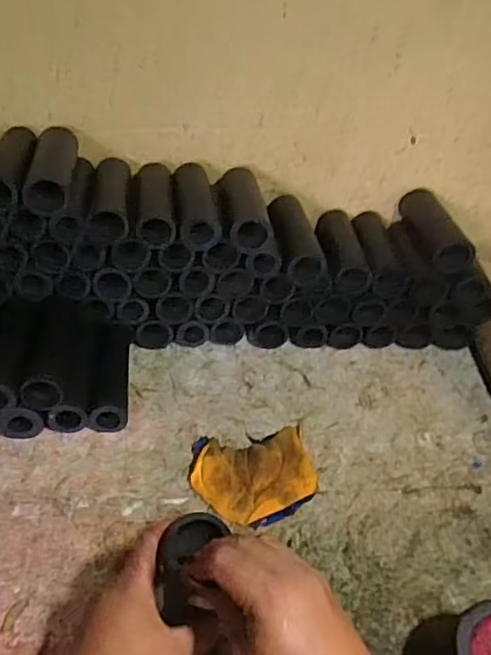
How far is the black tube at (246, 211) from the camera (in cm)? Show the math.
Opposite edges: (237, 167), (255, 255)
True size ≈ 13.0 cm
Size in pixels = √((255 - 237)² + (255 - 167)²) = 90 px
Focal length ≈ 570 px
Depth = focal length · true size / size in pixels = 570 · 13.0 / 90 = 82.3 cm
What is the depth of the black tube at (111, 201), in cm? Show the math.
Opposite edges: (110, 157), (107, 245)
True size ≈ 12.7 cm
Size in pixels = √((110 - 107)² + (245 - 157)²) = 88 px
Depth = focal length · true size / size in pixels = 570 · 12.7 / 88 = 82.3 cm
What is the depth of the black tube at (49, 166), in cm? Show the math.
Opposite edges: (61, 127), (40, 216)
True size ≈ 12.8 cm
Size in pixels = √((61 - 40)² + (216 - 127)²) = 91 px
Depth = focal length · true size / size in pixels = 570 · 12.8 / 91 = 80.2 cm
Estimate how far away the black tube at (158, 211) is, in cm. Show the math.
Opposite edges: (156, 163), (156, 248)
True size ≈ 12.3 cm
Size in pixels = 248 - 163 = 85 px
Depth = focal length · true size / size in pixels = 570 · 12.3 / 85 = 82.5 cm
